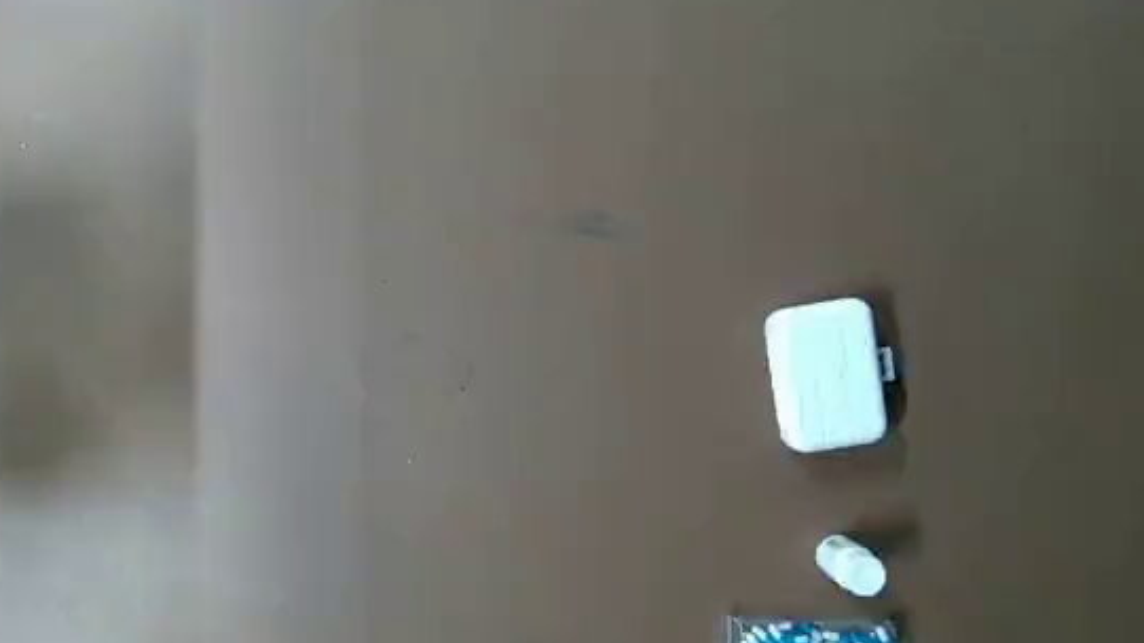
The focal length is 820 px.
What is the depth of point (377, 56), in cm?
62.4
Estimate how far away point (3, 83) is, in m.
0.628
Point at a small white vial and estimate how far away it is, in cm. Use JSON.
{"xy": [844, 559], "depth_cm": 60.7}
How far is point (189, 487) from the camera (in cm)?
64.3
